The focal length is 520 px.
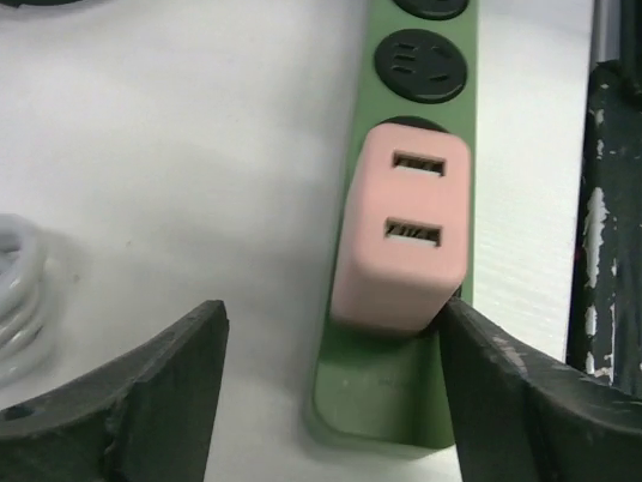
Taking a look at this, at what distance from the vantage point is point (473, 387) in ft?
0.362

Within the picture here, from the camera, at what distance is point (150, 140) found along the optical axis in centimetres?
20.7

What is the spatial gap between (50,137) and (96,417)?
164 millimetres

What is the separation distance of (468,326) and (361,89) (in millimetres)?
107

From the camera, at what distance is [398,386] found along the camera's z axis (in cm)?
14.2

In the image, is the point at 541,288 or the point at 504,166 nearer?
the point at 541,288

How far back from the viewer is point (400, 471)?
16.1cm

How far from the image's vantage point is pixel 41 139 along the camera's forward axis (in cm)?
20.2

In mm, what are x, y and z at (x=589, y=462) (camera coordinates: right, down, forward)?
(32, 27, 60)

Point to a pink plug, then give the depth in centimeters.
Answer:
(403, 229), 11.5 centimeters

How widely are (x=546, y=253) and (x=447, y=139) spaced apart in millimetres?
104

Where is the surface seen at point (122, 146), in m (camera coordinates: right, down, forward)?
(-0.077, -0.037, 0.204)

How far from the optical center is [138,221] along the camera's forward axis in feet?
0.626

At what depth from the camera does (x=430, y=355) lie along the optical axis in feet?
0.480

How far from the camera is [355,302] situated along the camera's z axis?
0.122m

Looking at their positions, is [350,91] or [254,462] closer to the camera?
[254,462]

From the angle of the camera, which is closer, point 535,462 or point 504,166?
point 535,462

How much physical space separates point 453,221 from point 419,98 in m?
0.091
